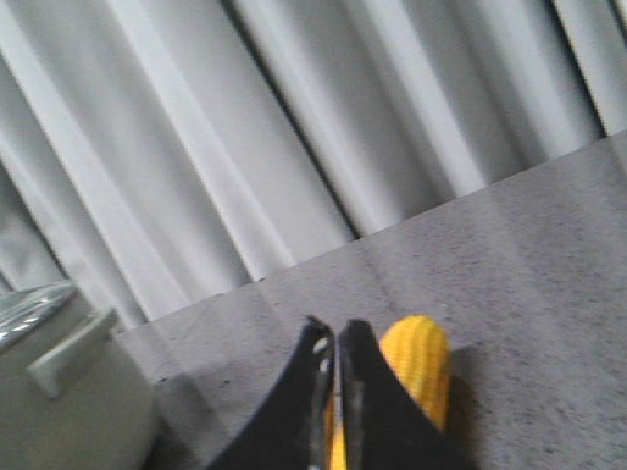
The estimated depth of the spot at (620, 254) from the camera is 40 centimetres.
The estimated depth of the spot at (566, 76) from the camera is 62 centimetres.
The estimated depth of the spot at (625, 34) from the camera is 59 centimetres.
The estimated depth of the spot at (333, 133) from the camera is 69 centimetres.
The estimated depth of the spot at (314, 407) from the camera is 9 centimetres.
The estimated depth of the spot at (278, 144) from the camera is 71 centimetres.
